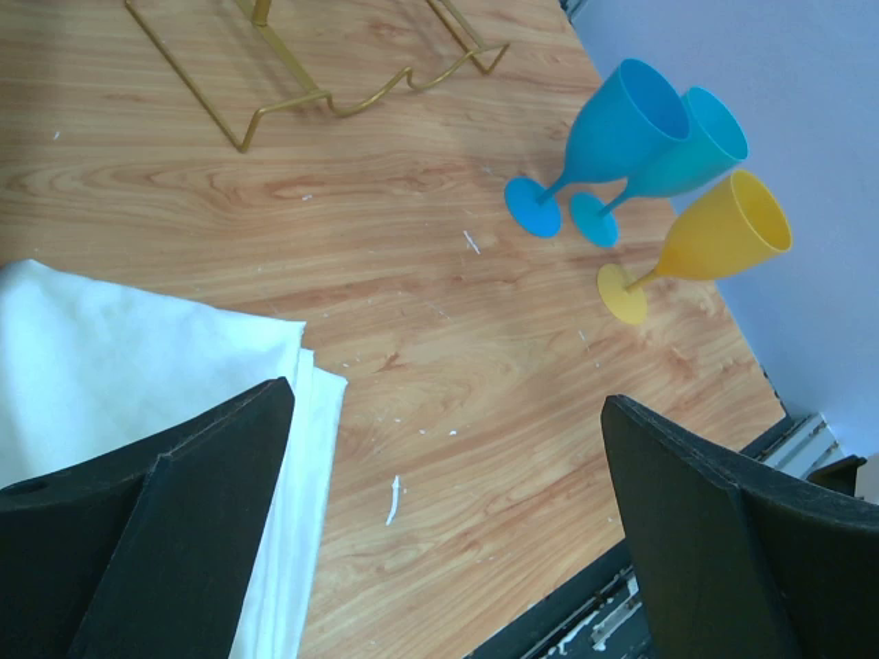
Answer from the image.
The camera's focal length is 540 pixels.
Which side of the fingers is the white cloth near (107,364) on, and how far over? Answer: Left by 19.1 centimetres
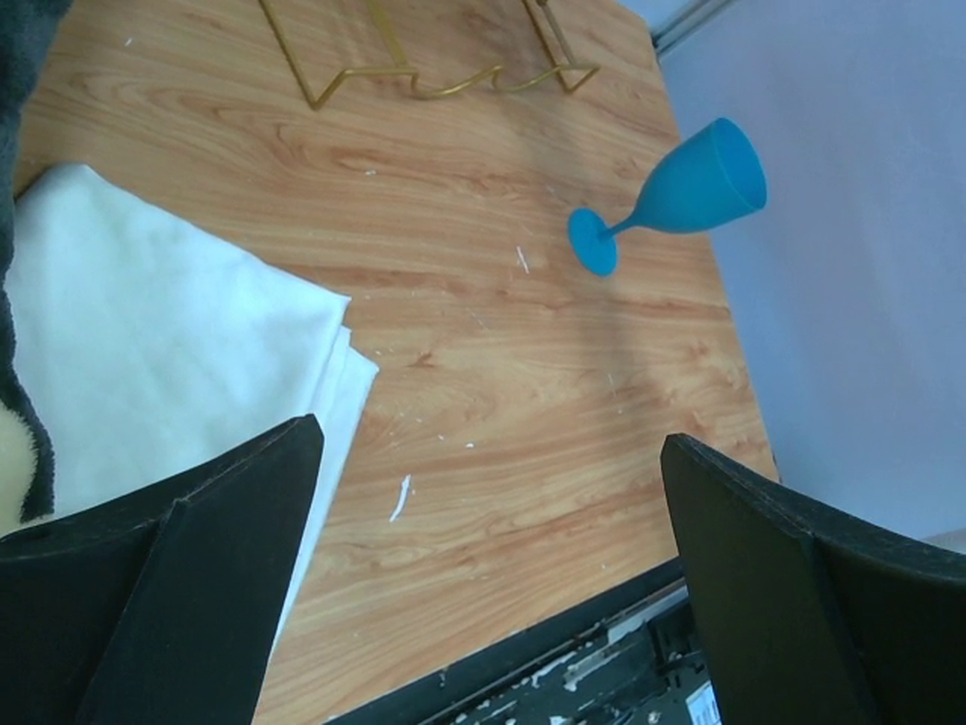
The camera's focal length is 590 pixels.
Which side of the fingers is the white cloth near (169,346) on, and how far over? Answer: Left by 17.2 centimetres
